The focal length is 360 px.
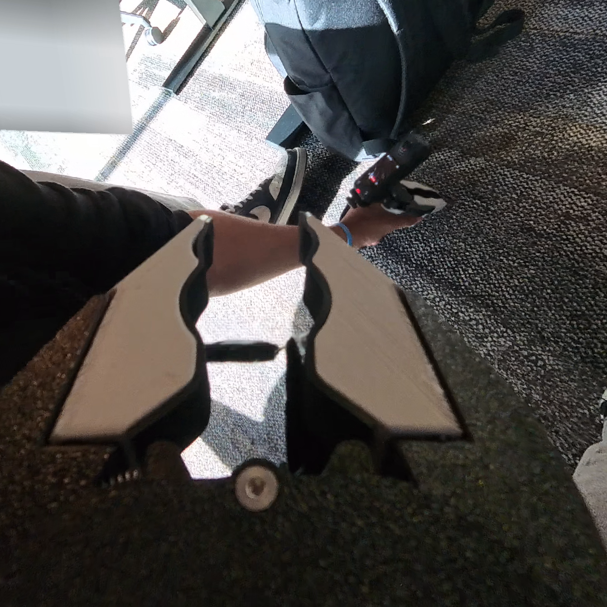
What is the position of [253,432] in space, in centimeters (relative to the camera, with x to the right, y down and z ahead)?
(-10.0, 23.5, 71.5)

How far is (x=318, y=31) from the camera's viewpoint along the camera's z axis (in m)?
0.470

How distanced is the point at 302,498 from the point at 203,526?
14mm

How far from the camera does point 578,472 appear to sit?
355mm

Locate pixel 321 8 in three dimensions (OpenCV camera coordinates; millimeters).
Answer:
(24, -394, 443)

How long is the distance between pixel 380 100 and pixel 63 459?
668 millimetres

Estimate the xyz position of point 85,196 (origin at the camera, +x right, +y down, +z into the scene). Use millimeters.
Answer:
(-156, -76, 235)

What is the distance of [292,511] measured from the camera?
0.175 feet

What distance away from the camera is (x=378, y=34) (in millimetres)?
495

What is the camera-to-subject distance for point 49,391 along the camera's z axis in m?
0.067

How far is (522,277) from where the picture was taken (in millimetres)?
589

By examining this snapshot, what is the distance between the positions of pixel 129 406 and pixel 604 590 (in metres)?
0.071

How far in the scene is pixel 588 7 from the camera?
62.4 centimetres

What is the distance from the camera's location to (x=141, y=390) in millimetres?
69

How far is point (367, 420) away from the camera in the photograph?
0.069 meters

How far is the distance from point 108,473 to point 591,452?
1.424 feet

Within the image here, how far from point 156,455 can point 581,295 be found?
2.097 feet
